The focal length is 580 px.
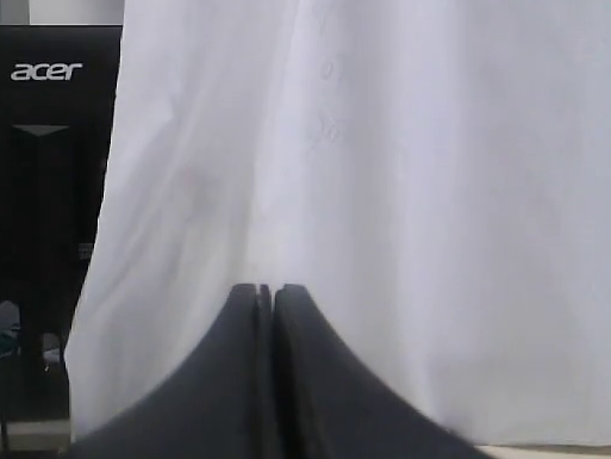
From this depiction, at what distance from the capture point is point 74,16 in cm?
248.2

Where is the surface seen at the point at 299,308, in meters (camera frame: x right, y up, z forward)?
(-0.001, -0.014, 0.104)

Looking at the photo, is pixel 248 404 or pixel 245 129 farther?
pixel 245 129

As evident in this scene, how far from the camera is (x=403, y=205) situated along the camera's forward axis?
719mm

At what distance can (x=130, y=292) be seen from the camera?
2.316ft

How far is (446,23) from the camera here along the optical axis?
0.675 m

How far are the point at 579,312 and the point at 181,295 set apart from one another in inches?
19.10

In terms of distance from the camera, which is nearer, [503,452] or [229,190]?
[229,190]

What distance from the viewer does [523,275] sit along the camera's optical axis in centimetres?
73.9

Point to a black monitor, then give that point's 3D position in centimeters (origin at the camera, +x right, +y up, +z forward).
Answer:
(5, 177), at (-49.2, 8.6, 94.1)

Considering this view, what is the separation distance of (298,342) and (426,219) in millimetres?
652

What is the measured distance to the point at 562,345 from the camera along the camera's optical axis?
2.473 feet

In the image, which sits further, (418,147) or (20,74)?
(20,74)

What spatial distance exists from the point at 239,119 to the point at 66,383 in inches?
16.84

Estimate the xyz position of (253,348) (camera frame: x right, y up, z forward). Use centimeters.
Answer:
(-0.8, -1.8, 8.9)

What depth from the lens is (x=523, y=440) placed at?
780mm

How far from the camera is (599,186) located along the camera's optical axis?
0.714 m

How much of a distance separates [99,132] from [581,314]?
0.744m
